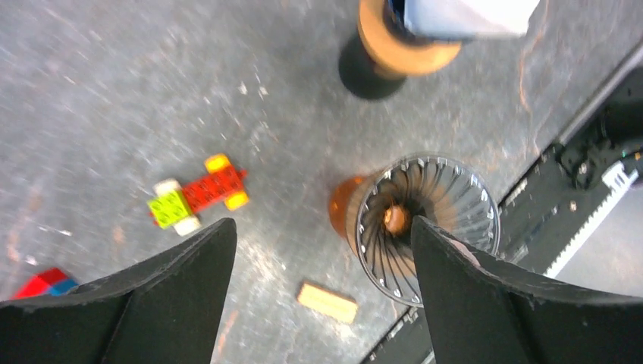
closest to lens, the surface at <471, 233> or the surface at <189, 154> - the surface at <471, 233>
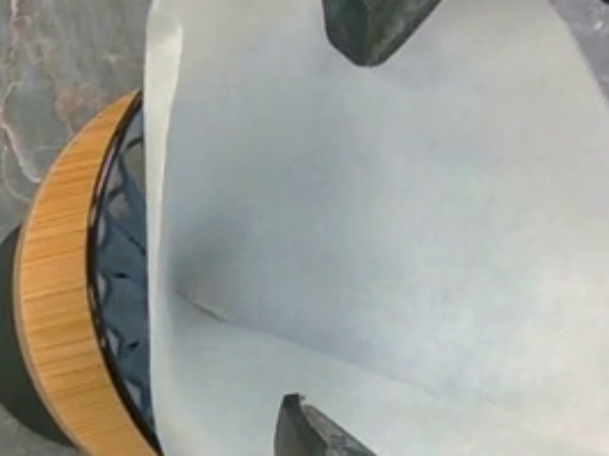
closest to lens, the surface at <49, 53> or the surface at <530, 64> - the surface at <530, 64>
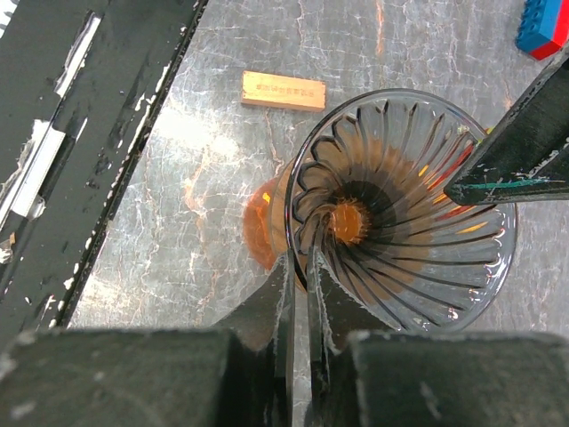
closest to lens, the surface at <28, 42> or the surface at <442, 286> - the surface at <442, 286>
